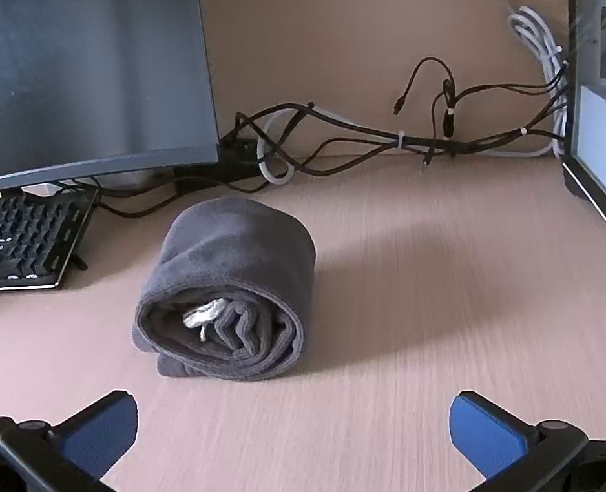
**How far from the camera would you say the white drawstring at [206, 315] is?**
0.289 m.

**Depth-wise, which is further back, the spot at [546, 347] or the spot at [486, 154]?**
The spot at [486, 154].

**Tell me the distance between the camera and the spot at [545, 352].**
0.299 m.

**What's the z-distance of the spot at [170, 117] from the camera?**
0.413 m.

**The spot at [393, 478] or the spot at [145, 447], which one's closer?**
The spot at [393, 478].

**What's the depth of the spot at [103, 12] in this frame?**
0.379 m.

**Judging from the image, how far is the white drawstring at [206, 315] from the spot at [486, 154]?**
0.443 m.

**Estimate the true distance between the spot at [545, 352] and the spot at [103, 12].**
0.457 m.

